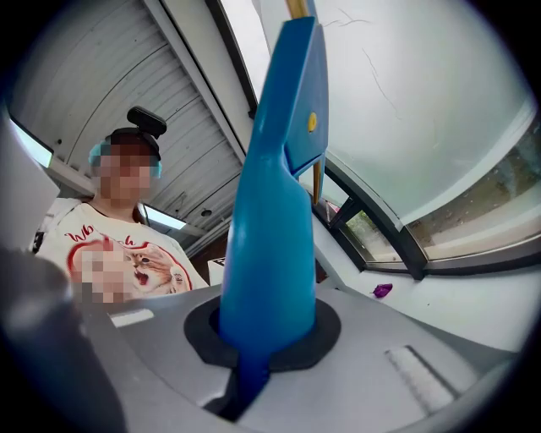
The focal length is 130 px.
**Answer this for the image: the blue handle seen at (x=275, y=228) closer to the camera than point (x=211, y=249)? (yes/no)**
yes

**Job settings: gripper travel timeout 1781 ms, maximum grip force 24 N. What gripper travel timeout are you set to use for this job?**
The gripper travel timeout is set to 1781 ms.

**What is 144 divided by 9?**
16

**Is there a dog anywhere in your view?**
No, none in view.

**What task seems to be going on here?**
Handling a blue tool or handle

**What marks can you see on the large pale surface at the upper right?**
It has a few thin, dark, crack-like lines on it.

